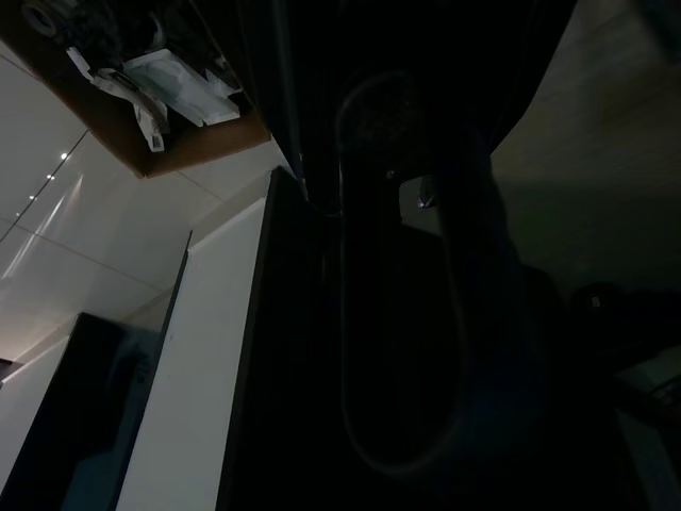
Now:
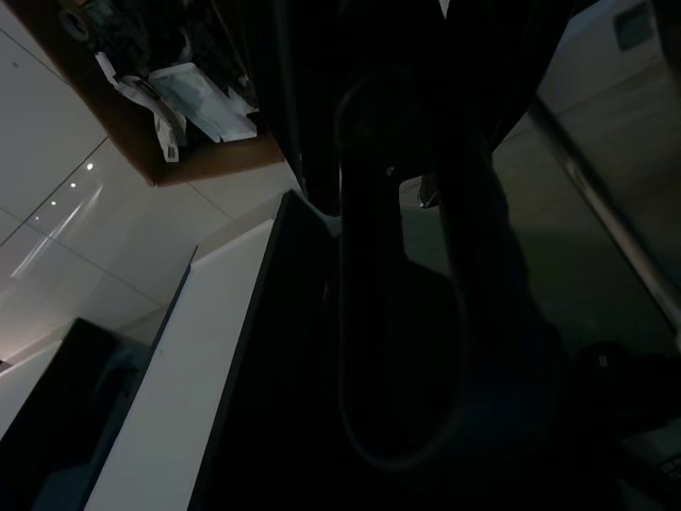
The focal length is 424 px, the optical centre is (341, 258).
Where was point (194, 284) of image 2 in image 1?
[193, 270]
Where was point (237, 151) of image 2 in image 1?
[222, 134]
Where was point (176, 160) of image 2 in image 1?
[161, 149]
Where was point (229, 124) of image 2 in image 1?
[210, 107]
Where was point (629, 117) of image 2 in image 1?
[611, 61]
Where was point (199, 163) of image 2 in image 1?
[185, 150]
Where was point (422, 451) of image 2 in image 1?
on the gripper
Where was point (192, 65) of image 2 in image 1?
[166, 51]
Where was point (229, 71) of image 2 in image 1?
[205, 54]
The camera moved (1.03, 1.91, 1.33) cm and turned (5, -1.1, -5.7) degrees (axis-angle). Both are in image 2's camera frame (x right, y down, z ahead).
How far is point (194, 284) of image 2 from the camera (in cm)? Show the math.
In image 1: (193, 270)
Lens distortion: small
Corrected for the turn = (193, 270) rotated by (-5, 1.1, 5.7) degrees = (199, 293)
Parallax in y = 293 - 284 = 9 px, too small to triangulate
Depth ~ 98.8 cm
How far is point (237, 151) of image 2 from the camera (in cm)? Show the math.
In image 1: (222, 134)
Lens distortion: small
Corrected for the turn = (222, 134) rotated by (-5, 1.1, 5.7) degrees = (244, 163)
Parallax in y = 163 - 151 = 12 px
Pixels from centre = 163 - 258 = -95 px
Depth = (focal length * move down - pixels from centre * move ahead) / parallax = (424 * 1.91 - (-95) * 1.33) / 12 = (809.84 - (-126.35)) / 12 = 936.19 / 12 = 78.0 cm
